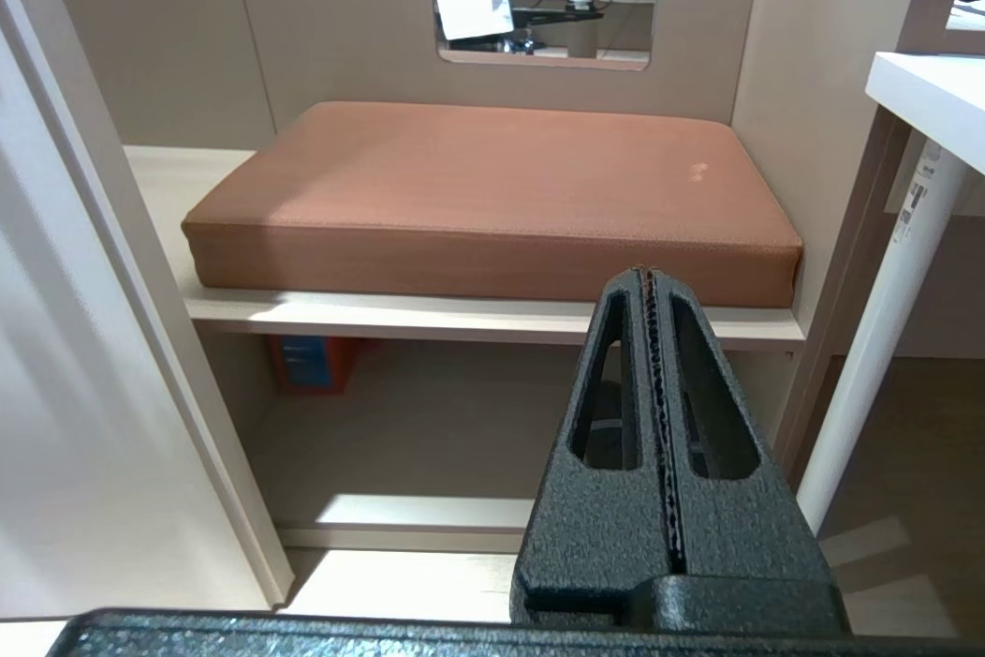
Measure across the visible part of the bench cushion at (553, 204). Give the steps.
Physical size ≈ 67.5 cm
Edge pixels: (211, 191), (784, 213)
Apparent size = √((784 − 211)² + (213 − 191)²) = 573 px
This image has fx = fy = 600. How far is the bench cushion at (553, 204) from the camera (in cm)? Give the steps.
Depth = focal length × physical size / apparent size = 600 × 67.5 / 573 = 70.7 cm
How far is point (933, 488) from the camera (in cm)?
104.2
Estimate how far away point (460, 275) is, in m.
0.685
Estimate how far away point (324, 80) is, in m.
0.990
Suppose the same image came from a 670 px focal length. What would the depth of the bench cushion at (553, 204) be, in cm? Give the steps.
Depth = focal length × physical size / apparent size = 670 × 67.5 / 573 = 78.9 cm
